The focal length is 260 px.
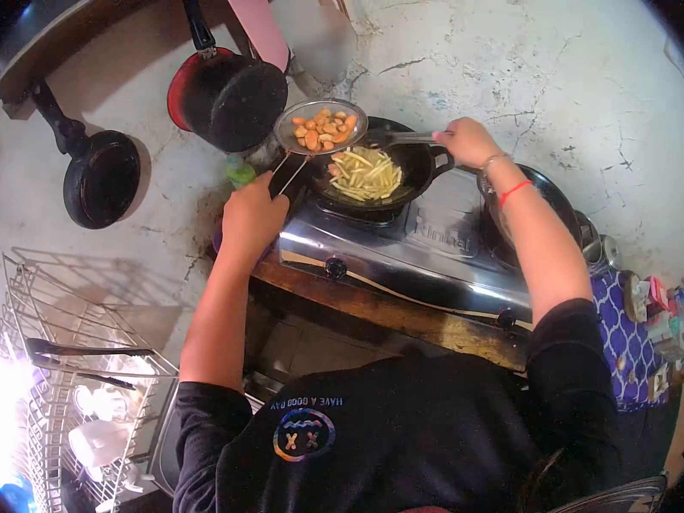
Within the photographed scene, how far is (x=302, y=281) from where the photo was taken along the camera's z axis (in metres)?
0.647

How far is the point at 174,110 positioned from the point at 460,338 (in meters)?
0.799

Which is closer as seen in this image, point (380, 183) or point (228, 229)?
point (228, 229)

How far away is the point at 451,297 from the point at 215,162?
65.2 cm

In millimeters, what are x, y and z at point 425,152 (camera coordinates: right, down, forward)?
(186, -234, 536)

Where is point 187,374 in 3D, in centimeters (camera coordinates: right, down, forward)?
(-18.8, 14.2, 25.4)

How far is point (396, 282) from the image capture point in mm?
553

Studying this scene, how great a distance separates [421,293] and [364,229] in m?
0.185

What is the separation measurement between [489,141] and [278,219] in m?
0.324

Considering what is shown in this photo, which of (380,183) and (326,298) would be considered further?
(326,298)

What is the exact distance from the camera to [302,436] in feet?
0.652

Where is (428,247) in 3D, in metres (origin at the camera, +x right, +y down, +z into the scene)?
(0.186, -0.021, 0.541)

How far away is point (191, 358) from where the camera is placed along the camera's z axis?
0.853ft

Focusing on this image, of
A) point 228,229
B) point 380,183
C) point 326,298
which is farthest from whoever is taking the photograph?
point 326,298

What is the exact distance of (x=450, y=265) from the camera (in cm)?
53.6

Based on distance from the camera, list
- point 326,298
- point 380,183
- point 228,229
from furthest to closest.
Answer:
point 326,298
point 380,183
point 228,229

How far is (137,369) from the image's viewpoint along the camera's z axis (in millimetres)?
329

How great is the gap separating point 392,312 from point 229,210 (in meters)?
0.419

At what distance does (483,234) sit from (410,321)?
27.0cm

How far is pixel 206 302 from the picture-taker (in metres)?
0.275

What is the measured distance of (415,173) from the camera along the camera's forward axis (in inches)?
21.27

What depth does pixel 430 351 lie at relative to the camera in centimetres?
53.7

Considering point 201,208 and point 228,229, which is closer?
point 228,229
